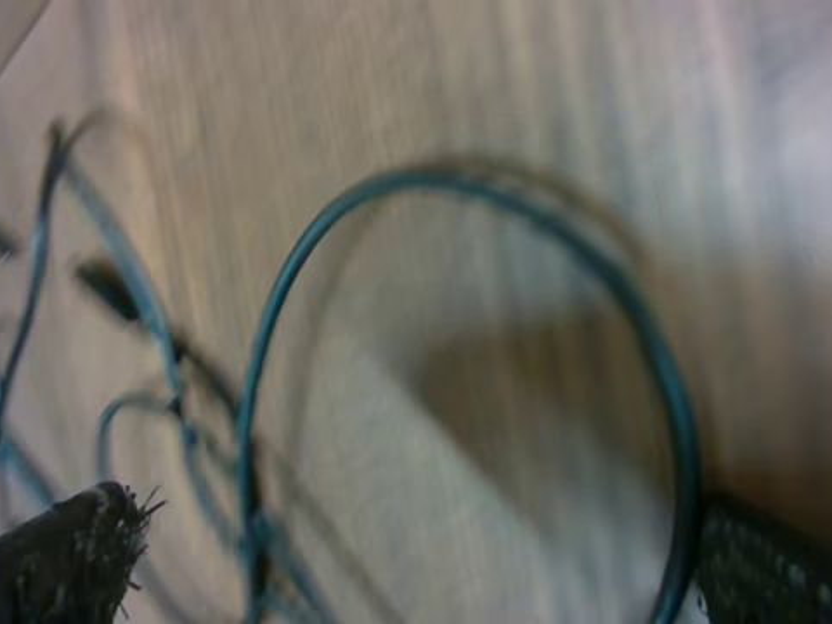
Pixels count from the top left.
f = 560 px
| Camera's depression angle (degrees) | 51 degrees |
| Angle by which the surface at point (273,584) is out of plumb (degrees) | 89 degrees |
